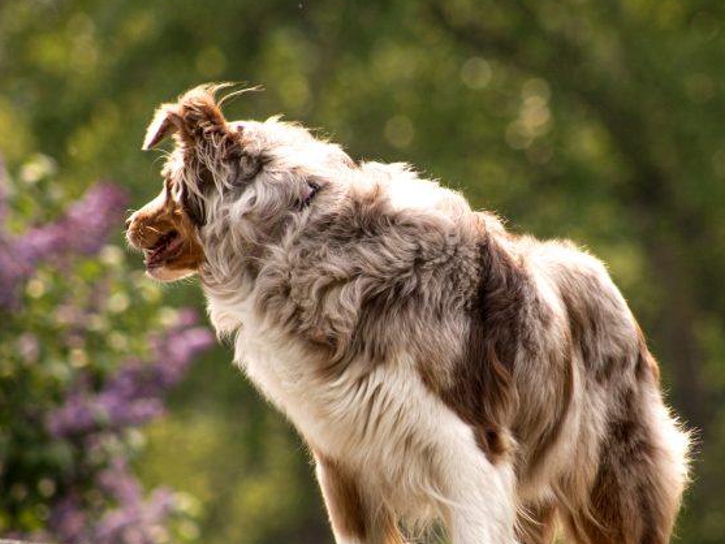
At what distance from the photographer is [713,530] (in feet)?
146

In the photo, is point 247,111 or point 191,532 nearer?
point 191,532

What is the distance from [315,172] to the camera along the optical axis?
12991 mm

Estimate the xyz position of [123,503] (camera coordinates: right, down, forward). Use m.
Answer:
(-1.36, 1.31, 23.64)

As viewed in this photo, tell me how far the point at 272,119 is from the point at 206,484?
44.9 metres

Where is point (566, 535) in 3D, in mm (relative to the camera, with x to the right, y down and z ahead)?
(694, 896, 14173)

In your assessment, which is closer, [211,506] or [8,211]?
[8,211]

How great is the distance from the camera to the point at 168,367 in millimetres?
24346

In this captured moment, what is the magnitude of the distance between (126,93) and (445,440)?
109ft

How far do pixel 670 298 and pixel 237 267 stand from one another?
35725 millimetres

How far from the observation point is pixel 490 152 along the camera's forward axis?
1850 inches

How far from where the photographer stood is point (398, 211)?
12829 millimetres

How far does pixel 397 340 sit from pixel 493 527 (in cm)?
64

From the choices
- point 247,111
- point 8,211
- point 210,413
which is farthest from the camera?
point 210,413

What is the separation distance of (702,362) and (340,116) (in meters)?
5.44

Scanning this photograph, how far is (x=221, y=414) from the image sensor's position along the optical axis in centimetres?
5034

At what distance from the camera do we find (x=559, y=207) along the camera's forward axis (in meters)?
45.9

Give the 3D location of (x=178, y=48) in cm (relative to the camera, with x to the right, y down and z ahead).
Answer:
(-199, -242, 4540)

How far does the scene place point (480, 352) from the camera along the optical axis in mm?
12659

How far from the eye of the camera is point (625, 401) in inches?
548

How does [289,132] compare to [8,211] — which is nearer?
[289,132]

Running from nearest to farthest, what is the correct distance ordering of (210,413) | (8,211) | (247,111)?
(8,211)
(247,111)
(210,413)

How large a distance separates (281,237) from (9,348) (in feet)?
33.4
